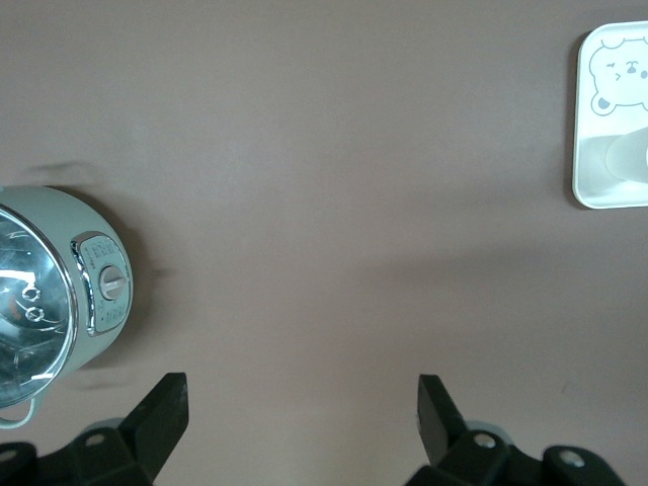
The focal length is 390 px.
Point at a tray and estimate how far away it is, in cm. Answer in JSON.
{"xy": [606, 192], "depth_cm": 50.6}
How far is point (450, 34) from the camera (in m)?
0.48
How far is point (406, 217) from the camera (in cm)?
52.3
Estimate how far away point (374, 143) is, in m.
0.51
